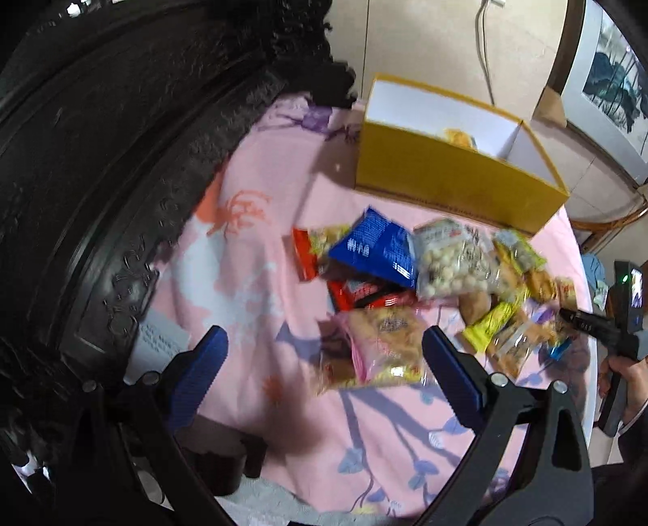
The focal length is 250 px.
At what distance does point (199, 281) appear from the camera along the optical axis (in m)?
0.28

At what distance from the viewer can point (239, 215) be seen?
0.31 meters

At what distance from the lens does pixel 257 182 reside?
36.2cm

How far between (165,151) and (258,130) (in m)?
0.25

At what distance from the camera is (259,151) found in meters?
0.41

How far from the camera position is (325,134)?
43.9cm

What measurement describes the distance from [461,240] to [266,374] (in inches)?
9.43

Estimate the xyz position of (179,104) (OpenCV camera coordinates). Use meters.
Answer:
(-0.190, -0.202, 0.239)

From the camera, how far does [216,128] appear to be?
0.31 m

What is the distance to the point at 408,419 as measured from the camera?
206 mm

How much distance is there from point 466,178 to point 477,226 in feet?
0.31

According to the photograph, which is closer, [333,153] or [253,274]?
[253,274]

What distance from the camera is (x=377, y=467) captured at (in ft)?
0.58

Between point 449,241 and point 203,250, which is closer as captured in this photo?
point 449,241

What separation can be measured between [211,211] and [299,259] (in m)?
0.17

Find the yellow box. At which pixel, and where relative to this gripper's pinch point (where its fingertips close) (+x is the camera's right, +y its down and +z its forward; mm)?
(458,182), offset (177, -135, 153)

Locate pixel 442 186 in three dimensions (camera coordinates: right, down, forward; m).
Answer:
(0.158, -0.097, 0.298)
